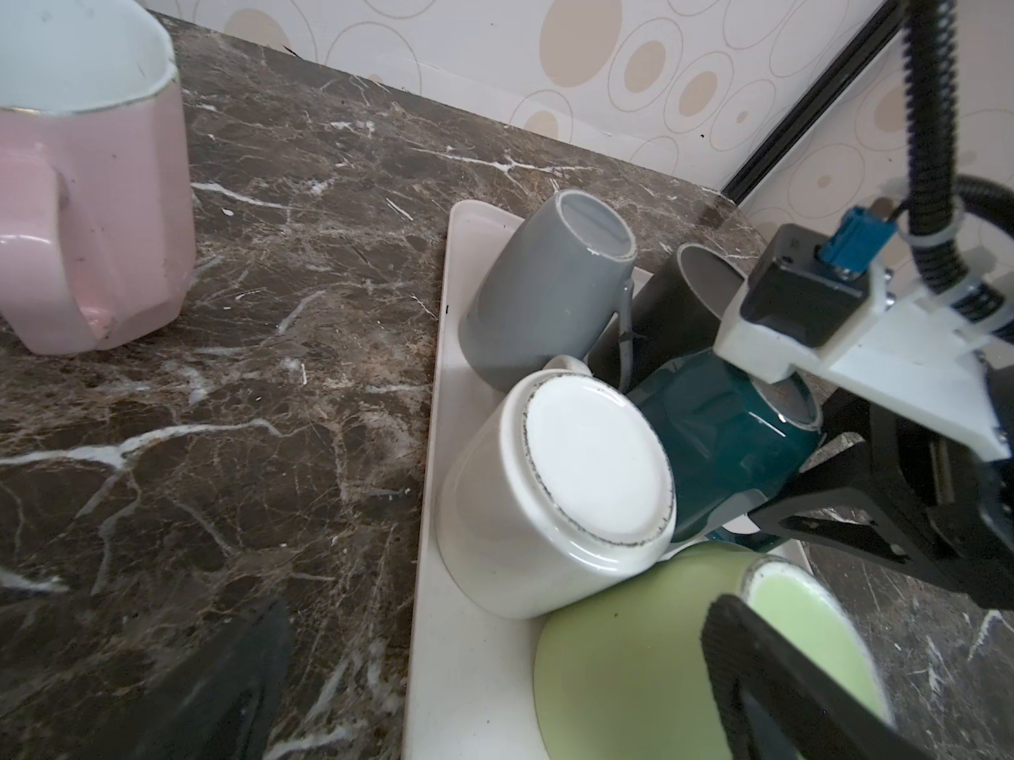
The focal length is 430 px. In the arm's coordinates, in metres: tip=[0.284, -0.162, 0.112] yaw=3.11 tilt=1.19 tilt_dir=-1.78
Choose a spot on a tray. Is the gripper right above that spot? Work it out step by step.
Tray: pixel (472, 719)
Where the gripper would land: (383, 685)
Error right in the picture ≈ 0.038 m
Error up in the picture ≈ -0.010 m
Picture right, in the arm's axes = (cos(yaw), sin(yaw)) = (cos(3.11), sin(3.11)) = (-1.000, 0.032)
Picture up, in the arm's axes = (-sin(yaw), cos(yaw)) = (-0.032, -1.000)
Move = error right × picture right + error up × picture up = 0.038 × (-1.000, 0.032) + (-0.010) × (-0.032, -1.000) = (-0.038, 0.011) m
Goal = tip + move = (0.284, -0.162) + (-0.038, 0.011) = (0.246, -0.151) m
Distance to move = √((-0.038)² + 0.011²) = 0.040 m
Lined up (within 0.02 m)? 0.040 ≥ 0.02, so no
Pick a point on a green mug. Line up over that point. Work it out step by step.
Green mug: pixel (624, 700)
Where the gripper would land: (383, 685)
Error right in the picture ≈ 0.073 m
Error up in the picture ≈ -0.007 m
Picture right, in the arm's axes = (cos(yaw), sin(yaw)) = (cos(3.11), sin(3.11)) = (-1.000, 0.032)
Picture up, in the arm's axes = (-sin(yaw), cos(yaw)) = (-0.032, -1.000)
Move = error right × picture right + error up × picture up = 0.073 × (-1.000, 0.032) + (-0.007) × (-0.032, -1.000) = (-0.073, 0.009) m
Goal = tip + move = (0.284, -0.162) + (-0.073, 0.009) = (0.211, -0.153) m
Distance to move = √((-0.073)² + 0.009²) = 0.074 m
Already lined up (within 0.02 m)? 0.074 ≥ 0.02, so no
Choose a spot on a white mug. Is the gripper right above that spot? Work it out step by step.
White mug: pixel (557, 502)
Where the gripper would land: (383, 685)
Error right in the picture ≈ 0.034 m
Error up in the picture ≈ 0.042 m
Picture right, in the arm's axes = (cos(yaw), sin(yaw)) = (cos(3.11), sin(3.11)) = (-1.000, 0.032)
Picture up, in the arm's axes = (-sin(yaw), cos(yaw)) = (-0.032, -1.000)
Move = error right × picture right + error up × picture up = 0.034 × (-1.000, 0.032) + 0.042 × (-0.032, -1.000) = (-0.035, -0.041) m
Goal = tip + move = (0.284, -0.162) + (-0.035, -0.041) = (0.249, -0.203) m
Distance to move = √((-0.035)² + (-0.041)²) = 0.054 m
Lined up (within 0.02 m)? 0.054 ≥ 0.02, so no
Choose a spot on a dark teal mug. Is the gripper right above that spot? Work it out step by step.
Dark teal mug: pixel (738, 429)
Where the gripper would land: (383, 685)
Error right in the picture ≈ 0.125 m
Error up in the picture ≈ 0.085 m
Picture right, in the arm's axes = (cos(yaw), sin(yaw)) = (cos(3.11), sin(3.11)) = (-1.000, 0.032)
Picture up, in the arm's axes = (-sin(yaw), cos(yaw)) = (-0.032, -1.000)
Move = error right × picture right + error up × picture up = 0.125 × (-1.000, 0.032) + 0.085 × (-0.032, -1.000) = (-0.128, -0.081) m
Goal = tip + move = (0.284, -0.162) + (-0.128, -0.081) = (0.156, -0.243) m
Distance to move = √((-0.128)² + (-0.081)²) = 0.151 m
Lined up (within 0.02 m)? 0.151 ≥ 0.02, so no
